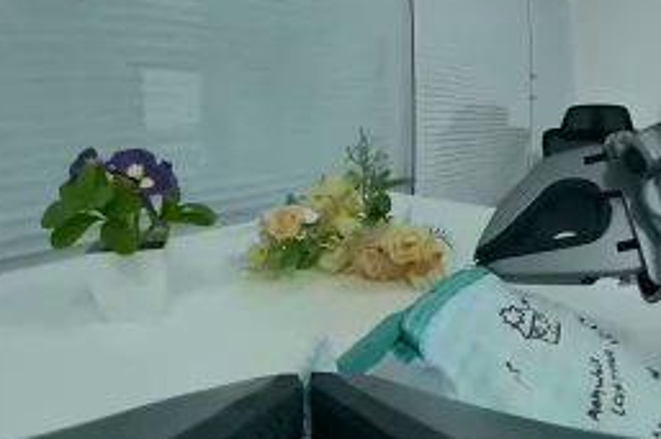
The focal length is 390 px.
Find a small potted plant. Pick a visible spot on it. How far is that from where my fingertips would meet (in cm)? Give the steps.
Where the fingertips would meet: pixel (336, 362), depth ≈ 11.0 cm
Small potted plant: pixel (124, 193), depth ≈ 26.8 cm
Ahead = object depth − fingertip depth = 26.8 − 11.0 = 15.8 cm
Right of the fingertips ≈ -14.3 cm
Down from the fingertips ≈ -4.7 cm
Distance = √(ahead² + right² + down²) = √(15.8² + (-14.3)² + (-4.7)²) = 21.8 cm
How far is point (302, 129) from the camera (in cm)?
73.6
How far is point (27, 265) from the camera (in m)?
0.424
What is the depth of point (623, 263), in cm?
19.6
